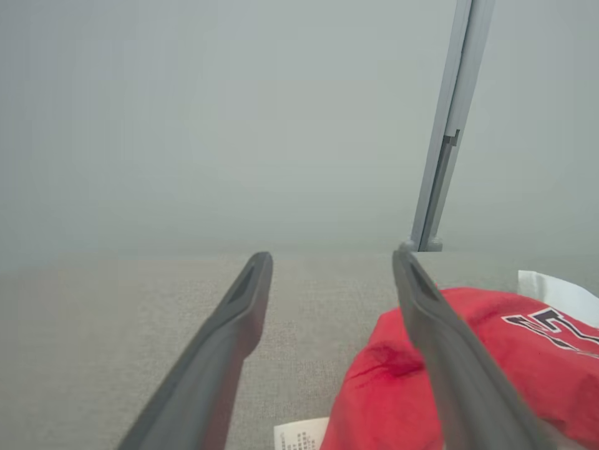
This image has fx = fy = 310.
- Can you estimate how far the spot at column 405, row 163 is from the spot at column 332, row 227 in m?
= 0.216
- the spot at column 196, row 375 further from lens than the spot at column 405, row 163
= No
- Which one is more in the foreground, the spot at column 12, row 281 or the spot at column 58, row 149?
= spot at column 12, row 281
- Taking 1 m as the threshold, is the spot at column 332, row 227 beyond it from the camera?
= No
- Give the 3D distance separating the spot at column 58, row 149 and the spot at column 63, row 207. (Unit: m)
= 0.117
